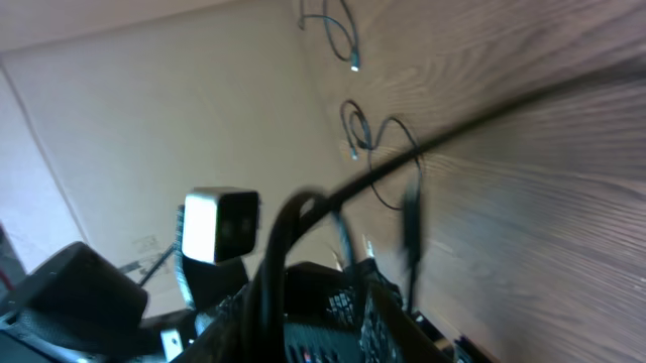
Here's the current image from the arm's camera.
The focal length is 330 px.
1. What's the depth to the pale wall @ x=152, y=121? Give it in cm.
78.2 cm
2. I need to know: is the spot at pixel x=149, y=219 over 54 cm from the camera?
yep
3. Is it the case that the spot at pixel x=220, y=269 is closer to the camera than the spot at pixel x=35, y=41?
yep
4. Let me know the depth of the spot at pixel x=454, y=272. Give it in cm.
52.8 cm
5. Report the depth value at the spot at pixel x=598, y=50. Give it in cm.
22.1 cm
